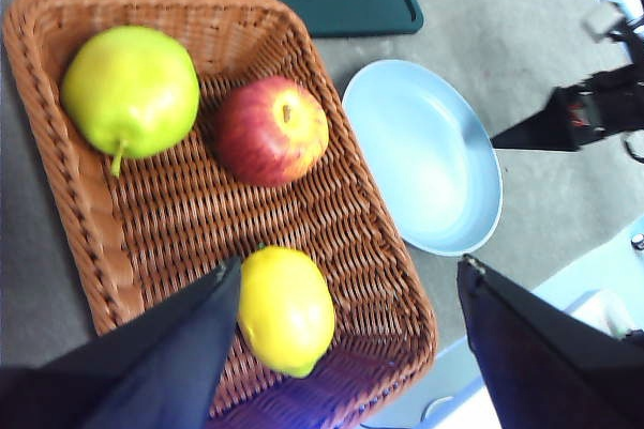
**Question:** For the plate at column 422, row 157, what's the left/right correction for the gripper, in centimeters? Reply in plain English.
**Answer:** The sideways correction needed to align the end effector with the plate at column 422, row 157 is 7.2 centimeters right.

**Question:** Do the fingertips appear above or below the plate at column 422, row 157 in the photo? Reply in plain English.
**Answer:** The fingertips appear below the plate at column 422, row 157 in the photo.

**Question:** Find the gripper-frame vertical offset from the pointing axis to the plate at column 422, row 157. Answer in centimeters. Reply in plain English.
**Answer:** The up/down move of the end effector in its own frame that lines it up with the plate at column 422, row 157 is 8.4 centimeters down.

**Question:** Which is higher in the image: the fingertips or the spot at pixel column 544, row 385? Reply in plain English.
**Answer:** The fingertips are higher in the image.

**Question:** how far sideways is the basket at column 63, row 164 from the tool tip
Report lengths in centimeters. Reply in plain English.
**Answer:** Seen from the wrist camera, the basket at column 63, row 164 is offset from the fingertips by 14.2 centimeters left.

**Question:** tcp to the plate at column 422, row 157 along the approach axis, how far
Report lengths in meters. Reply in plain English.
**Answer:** For the fingertips to be even with the plate at column 422, row 157, the arm must advance 0.349 meters.

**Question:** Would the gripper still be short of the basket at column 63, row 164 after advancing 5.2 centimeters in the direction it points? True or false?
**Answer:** True

